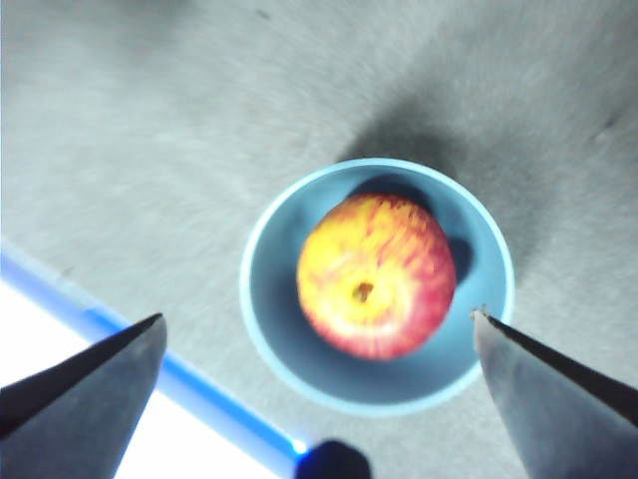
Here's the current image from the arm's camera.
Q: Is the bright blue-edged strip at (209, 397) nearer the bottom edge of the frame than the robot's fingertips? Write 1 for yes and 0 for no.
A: 1.
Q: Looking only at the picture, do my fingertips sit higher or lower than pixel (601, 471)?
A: The fingertips are higher in the picture.
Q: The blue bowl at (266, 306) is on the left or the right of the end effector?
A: Left!
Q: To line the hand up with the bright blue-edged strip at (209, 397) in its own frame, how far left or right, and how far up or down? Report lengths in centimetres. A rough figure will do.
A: You'd move 8 cm to the left and 13 cm down.
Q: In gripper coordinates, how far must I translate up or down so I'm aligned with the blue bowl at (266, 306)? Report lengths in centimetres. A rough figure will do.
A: The gripper's vertical error to the blue bowl at (266, 306), expressed in its own frame, is 4 cm down.
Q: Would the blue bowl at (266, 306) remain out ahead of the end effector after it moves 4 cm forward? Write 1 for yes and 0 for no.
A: 1
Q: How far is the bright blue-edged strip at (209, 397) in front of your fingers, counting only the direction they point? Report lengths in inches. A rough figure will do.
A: About 5 in, forward only.
